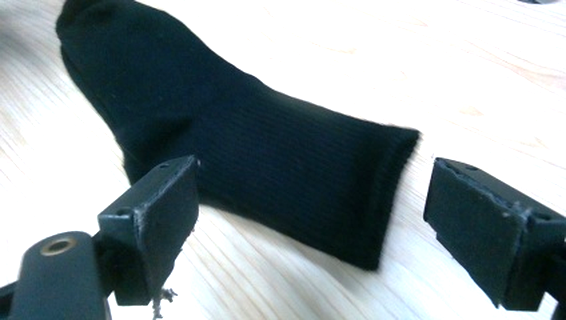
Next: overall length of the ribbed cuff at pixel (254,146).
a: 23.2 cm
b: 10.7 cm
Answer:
b
